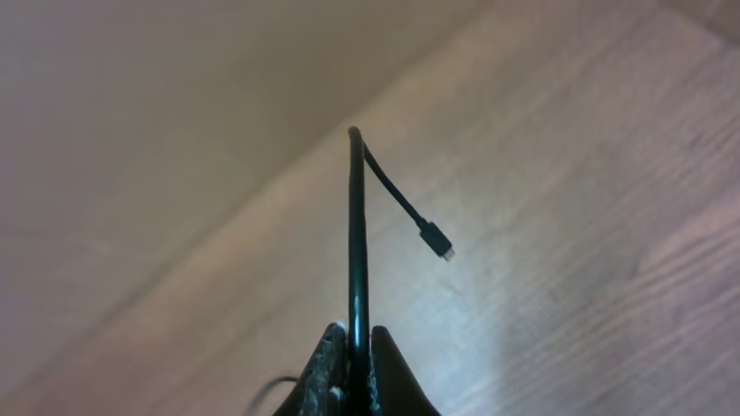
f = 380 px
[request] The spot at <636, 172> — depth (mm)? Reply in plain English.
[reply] The camera is separated from the spot at <636, 172> by 406 millimetres.
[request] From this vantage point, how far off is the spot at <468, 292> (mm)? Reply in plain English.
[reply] The picture puts the spot at <468, 292> at a depth of 424 millimetres.
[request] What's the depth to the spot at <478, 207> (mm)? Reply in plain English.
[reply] The distance from the camera to the spot at <478, 207> is 449 millimetres.
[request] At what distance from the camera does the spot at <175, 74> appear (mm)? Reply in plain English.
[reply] The range from the camera to the spot at <175, 74> is 367 millimetres.
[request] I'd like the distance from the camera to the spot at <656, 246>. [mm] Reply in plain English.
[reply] The spot at <656, 246> has a depth from the camera of 380 millimetres.
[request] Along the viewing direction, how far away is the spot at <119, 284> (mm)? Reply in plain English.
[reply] In this image, the depth of the spot at <119, 284> is roughly 543 millimetres.
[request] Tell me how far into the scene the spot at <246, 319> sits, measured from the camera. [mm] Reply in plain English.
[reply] The spot at <246, 319> sits 503 millimetres from the camera.
